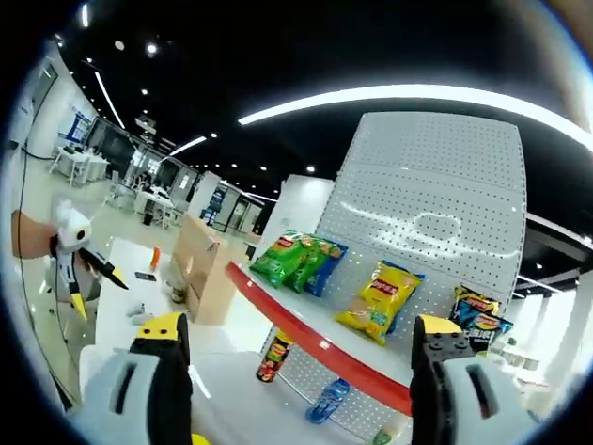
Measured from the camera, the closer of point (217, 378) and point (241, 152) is point (217, 378).
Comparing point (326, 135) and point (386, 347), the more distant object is point (326, 135).
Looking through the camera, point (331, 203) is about 29.4 in away.
